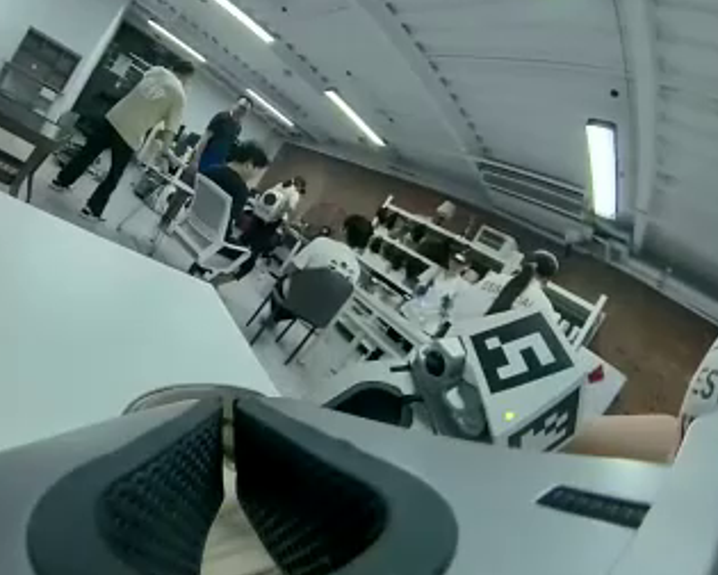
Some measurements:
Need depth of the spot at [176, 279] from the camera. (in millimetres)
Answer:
518 millimetres
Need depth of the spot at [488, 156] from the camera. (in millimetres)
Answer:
4155 millimetres
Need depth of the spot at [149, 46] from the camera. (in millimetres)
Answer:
3251 millimetres
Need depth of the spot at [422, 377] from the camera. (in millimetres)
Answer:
253 millimetres
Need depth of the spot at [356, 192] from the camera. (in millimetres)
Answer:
5073 millimetres
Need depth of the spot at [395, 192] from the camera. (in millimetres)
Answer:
5008 millimetres
